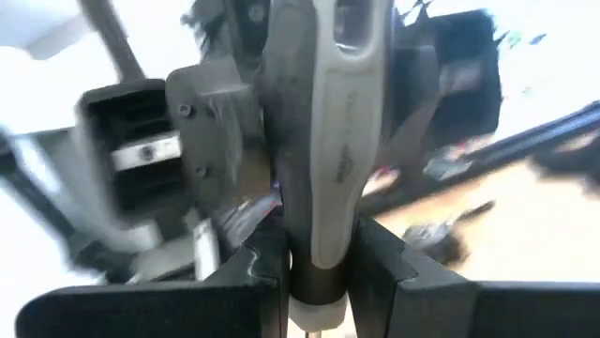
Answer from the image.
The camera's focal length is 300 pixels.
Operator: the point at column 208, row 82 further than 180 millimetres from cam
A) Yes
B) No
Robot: B
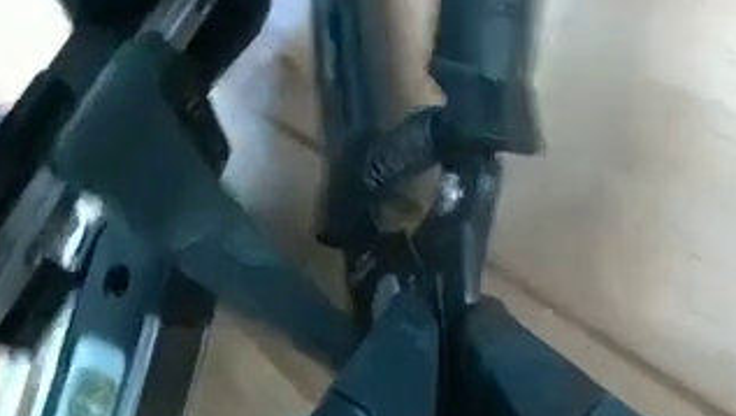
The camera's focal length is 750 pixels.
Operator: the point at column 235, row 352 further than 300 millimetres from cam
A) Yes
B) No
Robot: B
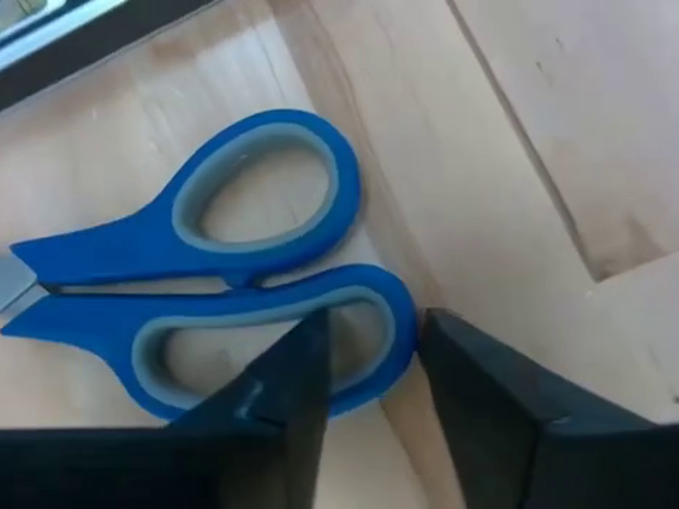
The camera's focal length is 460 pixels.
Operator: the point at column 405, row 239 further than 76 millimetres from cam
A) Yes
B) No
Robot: A
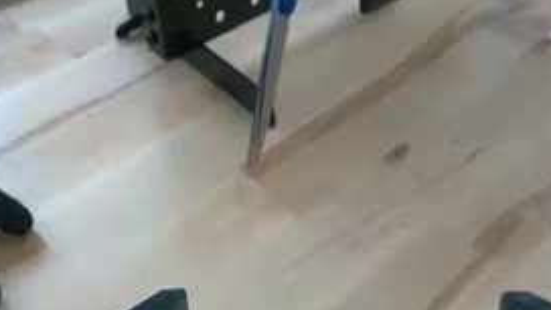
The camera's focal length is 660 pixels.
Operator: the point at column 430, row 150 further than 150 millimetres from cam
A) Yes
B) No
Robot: A
